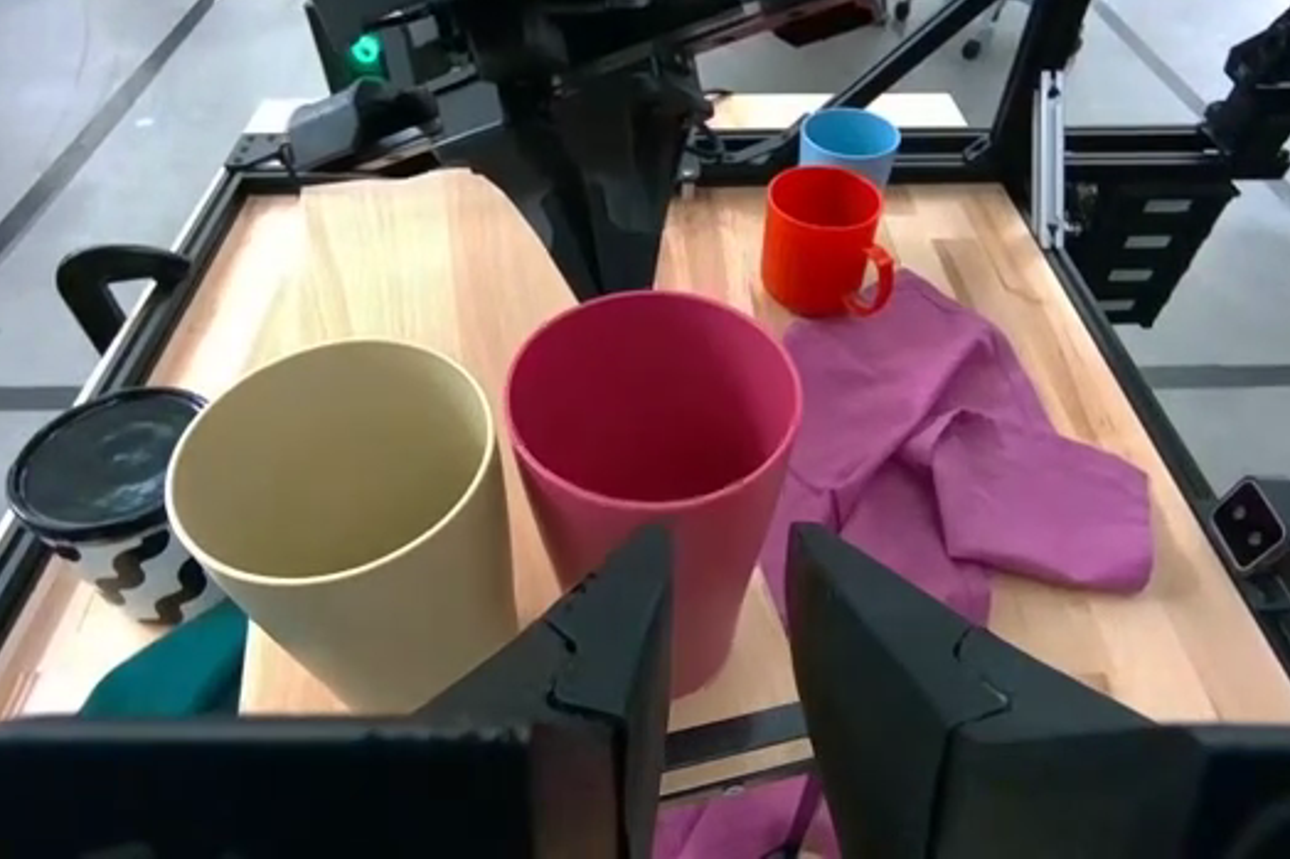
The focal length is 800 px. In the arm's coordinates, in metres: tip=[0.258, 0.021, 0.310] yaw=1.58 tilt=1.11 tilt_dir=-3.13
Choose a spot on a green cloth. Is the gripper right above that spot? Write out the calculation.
Green cloth: at (176, 683)
Spot straight below the gripper: below the image
Gap right in the image ≈ -0.244 m
Gap up in the image ≈ 0.107 m
Image right, in the arm's axes = (cos(yaw), sin(yaw)) = (cos(1.58), sin(1.58)) = (-0.009, 1.000)
Image up, in the arm's axes = (-sin(yaw), cos(yaw)) = (-1.000, -0.009)
Move = gap right × image right + gap up × image up = -0.244 × (-0.009, 1.000) + 0.107 × (-1.000, -0.009) = (-0.105, -0.245) m
New position = tip + move = (0.258, 0.021) + (-0.105, -0.245) = (0.153, -0.224) m
Distance to move = √((-0.105)² + (-0.245)²) = 0.267 m
Lined up (within 0.02 m)? 0.267 ≥ 0.02, so no
